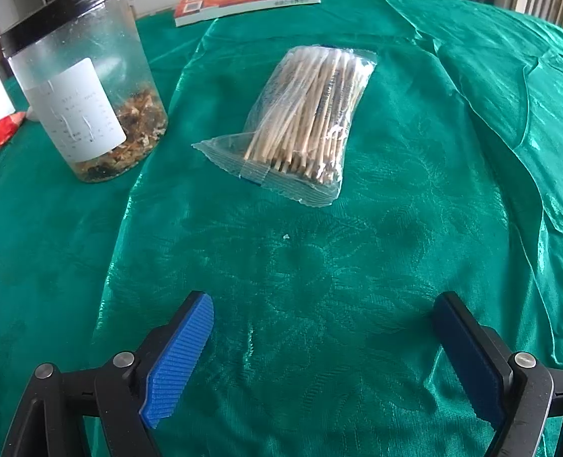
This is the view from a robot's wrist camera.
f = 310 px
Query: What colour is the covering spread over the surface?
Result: It is green.
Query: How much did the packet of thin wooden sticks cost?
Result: I can't tell the price of the packet from the photo.
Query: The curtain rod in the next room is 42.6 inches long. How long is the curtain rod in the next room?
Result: 42.6 inches.
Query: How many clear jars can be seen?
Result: One jar.
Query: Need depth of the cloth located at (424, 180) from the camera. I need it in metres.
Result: ~0.157 meters.
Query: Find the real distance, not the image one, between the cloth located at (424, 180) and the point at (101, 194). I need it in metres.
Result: ~0.203 meters.
